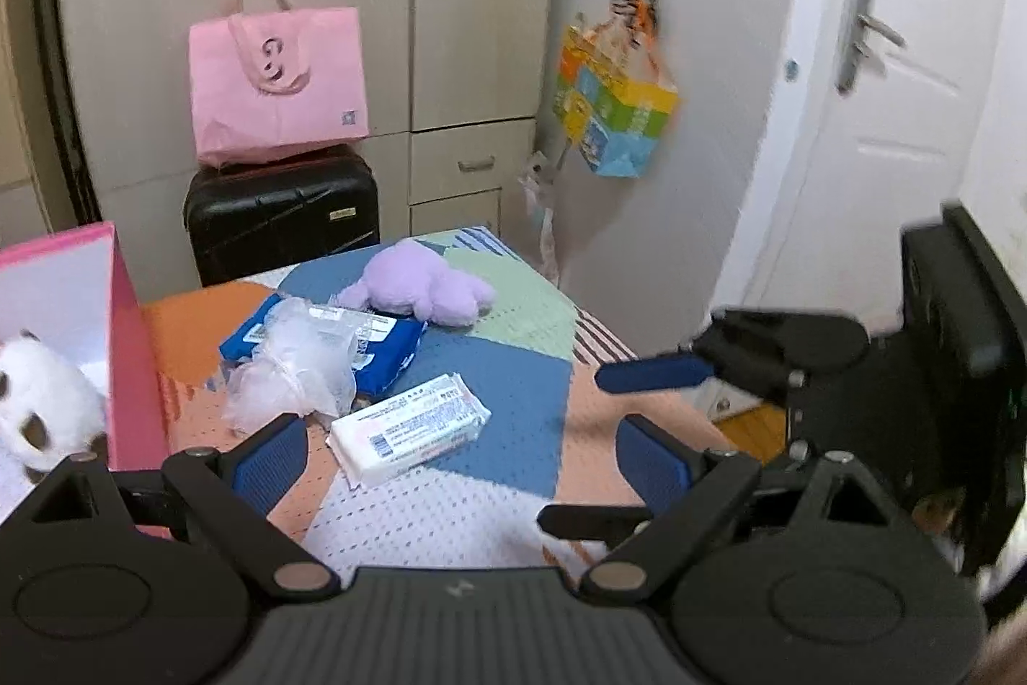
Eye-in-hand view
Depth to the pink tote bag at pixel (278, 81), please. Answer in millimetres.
~854 millimetres
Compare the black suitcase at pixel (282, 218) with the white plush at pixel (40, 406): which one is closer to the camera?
The white plush
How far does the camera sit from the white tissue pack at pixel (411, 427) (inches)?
~11.7 inches
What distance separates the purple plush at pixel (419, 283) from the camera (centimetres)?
~39.7 centimetres
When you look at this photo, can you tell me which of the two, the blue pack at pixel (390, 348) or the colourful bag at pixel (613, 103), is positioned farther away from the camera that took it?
The colourful bag
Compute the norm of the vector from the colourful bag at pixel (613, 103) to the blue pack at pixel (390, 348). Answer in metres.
~0.698 metres
